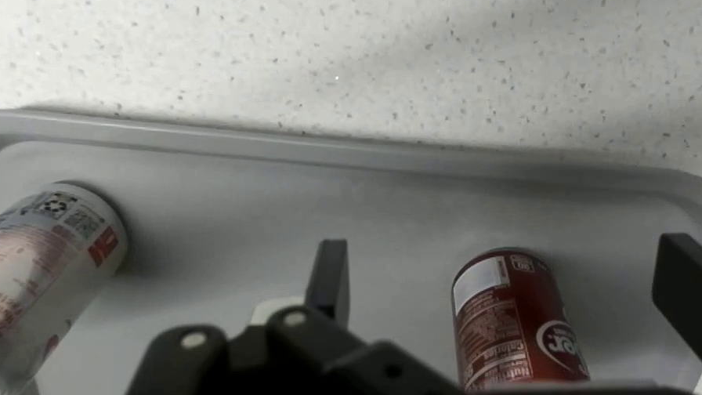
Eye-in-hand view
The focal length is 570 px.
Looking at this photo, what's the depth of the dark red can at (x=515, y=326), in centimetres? 24.6 centimetres
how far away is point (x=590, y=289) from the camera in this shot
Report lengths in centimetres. 30.8 centimetres
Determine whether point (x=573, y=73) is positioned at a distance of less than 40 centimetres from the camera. yep
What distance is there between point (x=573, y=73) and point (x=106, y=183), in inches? 9.3 inches
